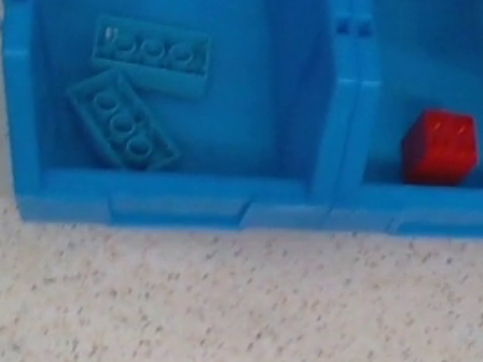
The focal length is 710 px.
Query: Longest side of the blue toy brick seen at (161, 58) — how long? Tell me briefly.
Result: About 0.065 m.
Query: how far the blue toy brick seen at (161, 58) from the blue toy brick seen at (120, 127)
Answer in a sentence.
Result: My estimate is 0.050 m.
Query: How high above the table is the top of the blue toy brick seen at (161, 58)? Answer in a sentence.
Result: It reaches 0.028 m.
